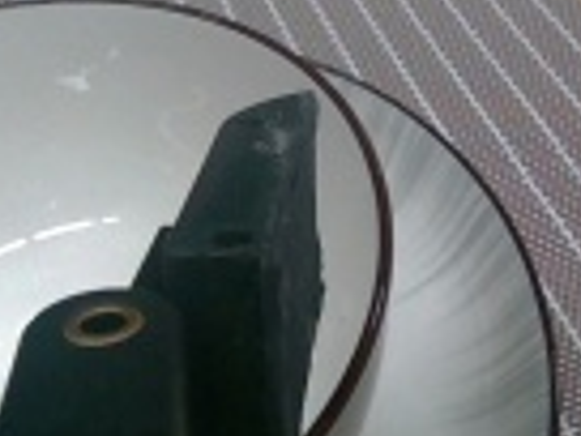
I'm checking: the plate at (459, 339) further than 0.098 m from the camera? yes
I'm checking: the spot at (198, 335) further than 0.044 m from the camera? yes
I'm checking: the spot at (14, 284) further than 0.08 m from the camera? yes
